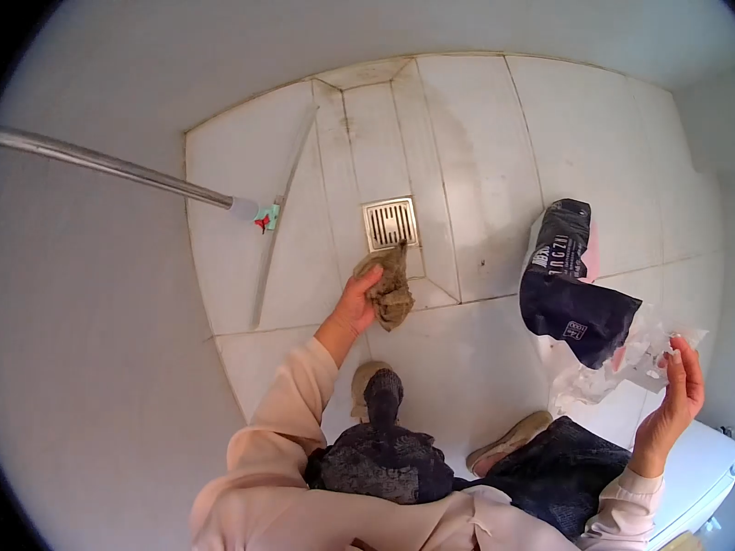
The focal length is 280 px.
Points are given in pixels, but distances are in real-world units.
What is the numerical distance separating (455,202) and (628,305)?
366 millimetres

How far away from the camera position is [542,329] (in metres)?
0.25

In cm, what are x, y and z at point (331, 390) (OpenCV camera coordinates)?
(-5.7, 17.2, 39.9)

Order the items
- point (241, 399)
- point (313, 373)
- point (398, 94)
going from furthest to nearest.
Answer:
point (241, 399), point (398, 94), point (313, 373)

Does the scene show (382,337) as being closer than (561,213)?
No

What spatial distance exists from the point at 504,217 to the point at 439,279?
175mm

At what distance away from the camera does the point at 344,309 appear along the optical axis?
42.3 cm

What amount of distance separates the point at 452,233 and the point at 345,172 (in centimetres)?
23.3

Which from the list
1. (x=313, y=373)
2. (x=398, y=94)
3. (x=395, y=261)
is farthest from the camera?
(x=398, y=94)

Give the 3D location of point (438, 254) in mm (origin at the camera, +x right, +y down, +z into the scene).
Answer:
(131, -39, 516)

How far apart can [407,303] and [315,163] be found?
1.047 feet

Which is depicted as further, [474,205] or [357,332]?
[474,205]

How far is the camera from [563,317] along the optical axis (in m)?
0.23

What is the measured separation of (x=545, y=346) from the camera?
25.4 centimetres

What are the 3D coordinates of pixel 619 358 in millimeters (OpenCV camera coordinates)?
(268, 88, 204)

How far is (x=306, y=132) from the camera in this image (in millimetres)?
502

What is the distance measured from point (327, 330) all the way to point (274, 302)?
0.20 m

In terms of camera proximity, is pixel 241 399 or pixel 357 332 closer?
pixel 357 332

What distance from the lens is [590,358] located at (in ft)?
0.66

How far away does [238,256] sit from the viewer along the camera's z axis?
55.8 cm

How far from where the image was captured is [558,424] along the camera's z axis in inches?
16.82

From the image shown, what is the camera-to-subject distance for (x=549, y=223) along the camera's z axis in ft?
1.23

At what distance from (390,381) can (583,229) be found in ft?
1.23
